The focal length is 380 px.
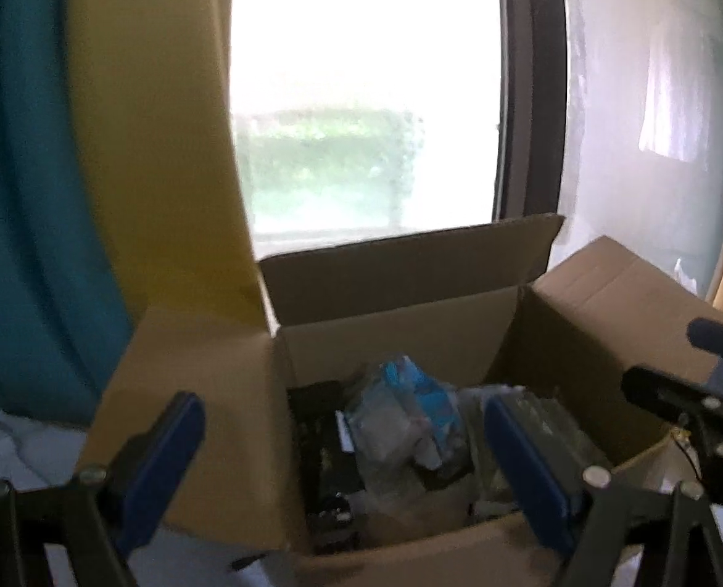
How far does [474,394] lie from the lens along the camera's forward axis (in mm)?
321

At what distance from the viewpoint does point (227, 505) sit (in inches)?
6.43

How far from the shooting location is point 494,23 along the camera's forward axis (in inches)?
14.81

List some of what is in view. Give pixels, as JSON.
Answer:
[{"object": "blue-and-clear snack bag", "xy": [406, 410]}]

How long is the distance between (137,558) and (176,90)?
0.36 metres

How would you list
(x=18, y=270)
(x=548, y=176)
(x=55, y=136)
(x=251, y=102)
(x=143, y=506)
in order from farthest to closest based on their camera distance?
(x=548, y=176) > (x=251, y=102) > (x=18, y=270) > (x=55, y=136) > (x=143, y=506)

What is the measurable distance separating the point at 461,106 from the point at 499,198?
131 millimetres

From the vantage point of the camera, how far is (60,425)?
323 mm

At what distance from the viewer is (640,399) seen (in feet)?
0.41

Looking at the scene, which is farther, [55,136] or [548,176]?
[548,176]

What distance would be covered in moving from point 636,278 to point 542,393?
0.16 m

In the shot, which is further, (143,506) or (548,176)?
(548,176)

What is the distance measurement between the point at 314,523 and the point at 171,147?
29.8 cm

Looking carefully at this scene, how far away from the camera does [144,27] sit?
175 mm

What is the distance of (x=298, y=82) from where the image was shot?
1.164ft

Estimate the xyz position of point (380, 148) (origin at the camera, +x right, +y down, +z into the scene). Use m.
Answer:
(0.023, -0.166, 0.413)

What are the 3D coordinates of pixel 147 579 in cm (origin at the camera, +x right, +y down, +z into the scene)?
(-16.8, 23.1, 20.2)

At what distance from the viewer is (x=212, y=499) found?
0.16 meters
